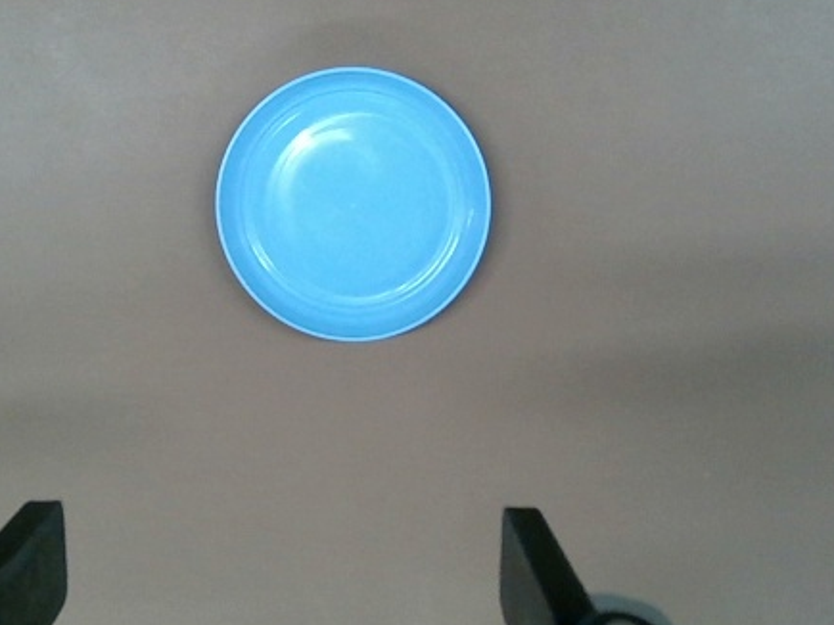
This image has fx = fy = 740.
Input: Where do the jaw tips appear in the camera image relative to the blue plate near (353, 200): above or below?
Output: below
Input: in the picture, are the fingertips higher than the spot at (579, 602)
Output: yes
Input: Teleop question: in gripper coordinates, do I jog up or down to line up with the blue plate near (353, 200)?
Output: up
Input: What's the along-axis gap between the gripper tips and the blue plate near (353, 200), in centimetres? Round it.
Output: 40
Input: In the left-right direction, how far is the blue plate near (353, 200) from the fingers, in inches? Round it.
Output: right by 1
